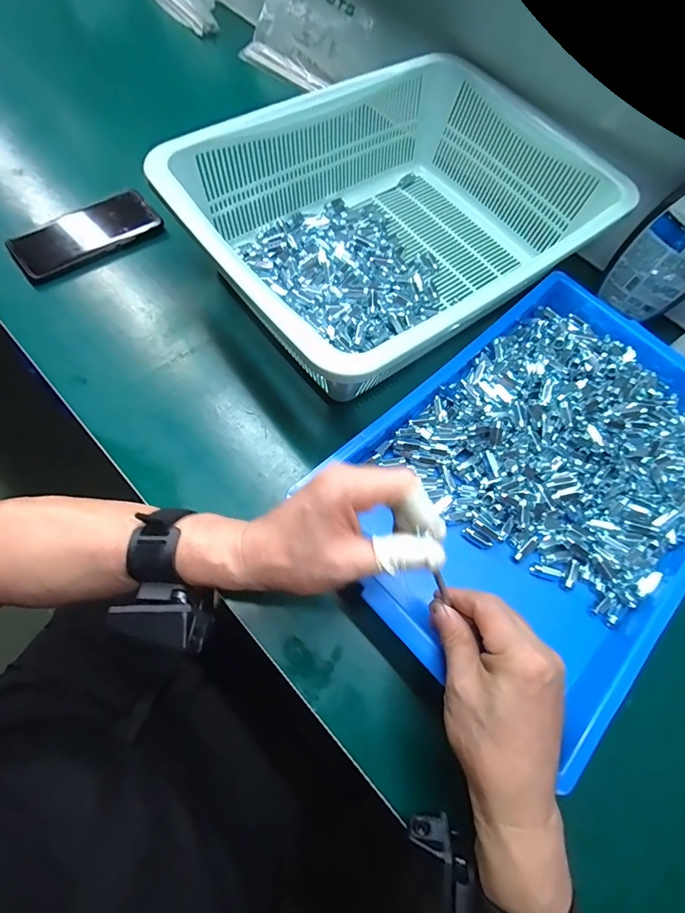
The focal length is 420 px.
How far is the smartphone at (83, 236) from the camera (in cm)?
49.7
